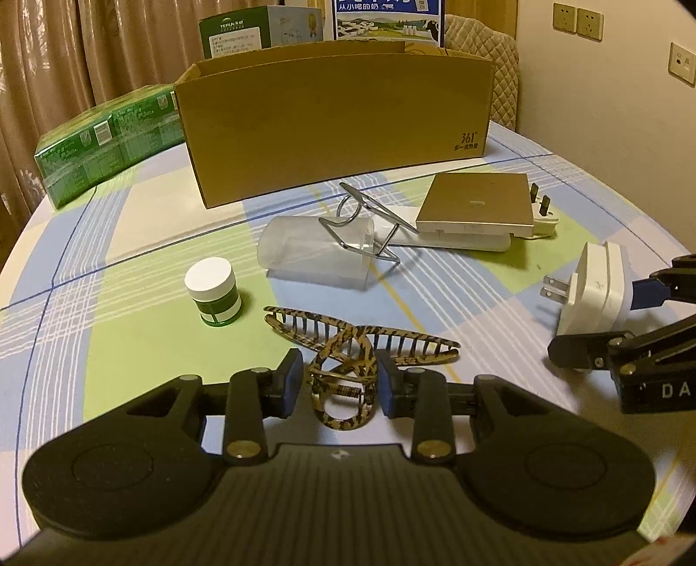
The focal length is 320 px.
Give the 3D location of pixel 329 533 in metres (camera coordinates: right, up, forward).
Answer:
(-0.002, -0.040, 0.040)

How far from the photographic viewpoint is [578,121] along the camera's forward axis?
0.660m

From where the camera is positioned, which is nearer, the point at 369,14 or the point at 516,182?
the point at 516,182

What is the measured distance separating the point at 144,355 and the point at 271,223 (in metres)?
0.124

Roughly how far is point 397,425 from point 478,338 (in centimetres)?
7.3

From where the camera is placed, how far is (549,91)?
2.299 feet

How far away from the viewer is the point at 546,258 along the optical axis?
8.88 inches

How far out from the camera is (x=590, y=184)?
12.76 inches

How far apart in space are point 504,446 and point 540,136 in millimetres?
1074

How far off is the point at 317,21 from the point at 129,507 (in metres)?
0.736

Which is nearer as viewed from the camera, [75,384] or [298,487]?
[298,487]

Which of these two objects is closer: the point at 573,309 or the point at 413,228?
the point at 573,309

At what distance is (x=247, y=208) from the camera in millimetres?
291

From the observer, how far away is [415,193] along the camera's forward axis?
0.984 ft

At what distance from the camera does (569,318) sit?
14.1 cm

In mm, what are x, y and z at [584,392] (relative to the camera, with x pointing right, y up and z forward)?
(143, -67, 141)

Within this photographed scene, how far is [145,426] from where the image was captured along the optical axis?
0.060 metres

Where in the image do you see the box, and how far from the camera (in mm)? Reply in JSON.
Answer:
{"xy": [335, 126], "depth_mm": 280}
